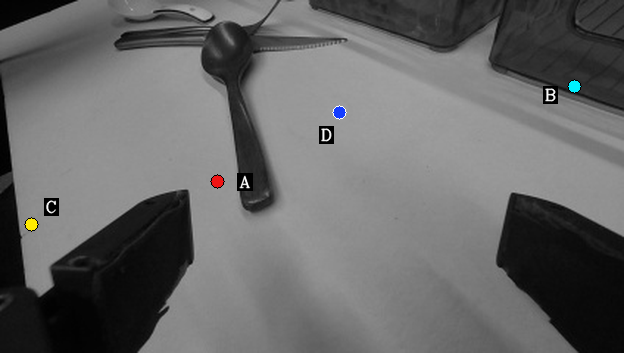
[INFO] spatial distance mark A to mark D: 8.0 cm
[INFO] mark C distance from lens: 17.7 cm
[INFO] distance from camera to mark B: 15.9 cm
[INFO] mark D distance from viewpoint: 18.8 cm
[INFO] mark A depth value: 17.1 cm
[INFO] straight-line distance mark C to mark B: 29.7 cm
